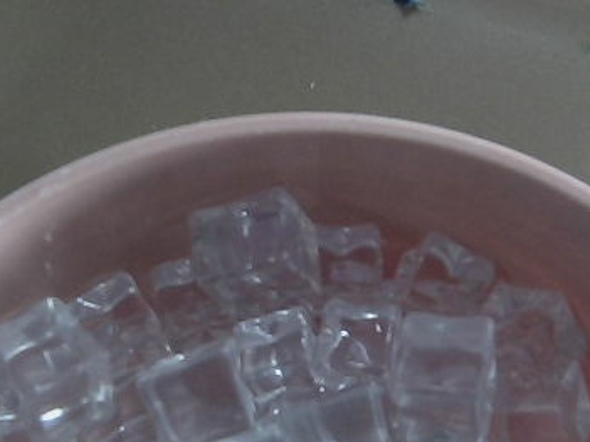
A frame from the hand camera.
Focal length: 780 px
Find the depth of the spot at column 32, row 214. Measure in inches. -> 5.5
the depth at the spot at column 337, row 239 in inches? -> 7.4
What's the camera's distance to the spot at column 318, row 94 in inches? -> 9.6
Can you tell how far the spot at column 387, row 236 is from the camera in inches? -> 7.4
